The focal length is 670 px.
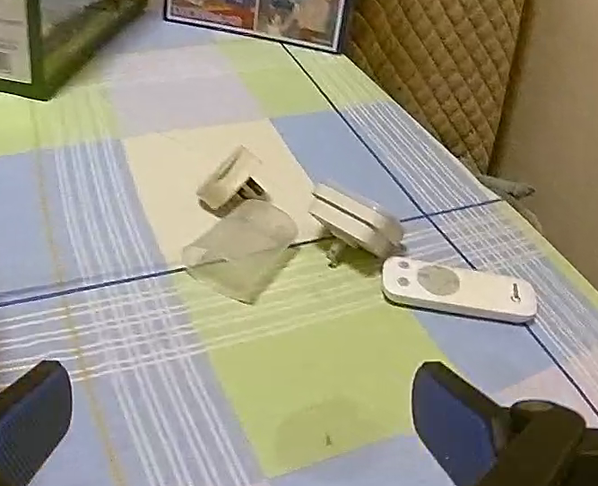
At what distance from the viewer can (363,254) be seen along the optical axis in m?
0.504

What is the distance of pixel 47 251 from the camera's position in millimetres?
453

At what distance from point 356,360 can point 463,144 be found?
74.0cm

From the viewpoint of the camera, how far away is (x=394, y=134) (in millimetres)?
641

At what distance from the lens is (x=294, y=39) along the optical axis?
29.82 inches

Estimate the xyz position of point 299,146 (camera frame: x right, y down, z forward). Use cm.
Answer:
(0.0, -8.7, 60.4)

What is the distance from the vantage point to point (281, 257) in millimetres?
488

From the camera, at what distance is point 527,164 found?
1146mm

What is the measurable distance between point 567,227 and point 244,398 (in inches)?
34.27

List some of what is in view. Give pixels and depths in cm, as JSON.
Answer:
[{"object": "white remote", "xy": [461, 291], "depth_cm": 46.1}, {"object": "white plug adapter", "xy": [353, 220], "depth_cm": 45.8}]

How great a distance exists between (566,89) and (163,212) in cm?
79.1

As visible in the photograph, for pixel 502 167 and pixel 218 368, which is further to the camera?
pixel 502 167

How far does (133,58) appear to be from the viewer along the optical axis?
693mm

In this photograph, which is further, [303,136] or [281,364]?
[303,136]

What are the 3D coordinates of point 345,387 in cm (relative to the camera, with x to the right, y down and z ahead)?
(2.9, 8.8, 40.3)

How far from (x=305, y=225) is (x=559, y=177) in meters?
0.728

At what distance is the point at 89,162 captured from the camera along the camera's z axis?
21.23 inches

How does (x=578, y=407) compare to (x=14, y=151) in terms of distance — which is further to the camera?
(x=14, y=151)
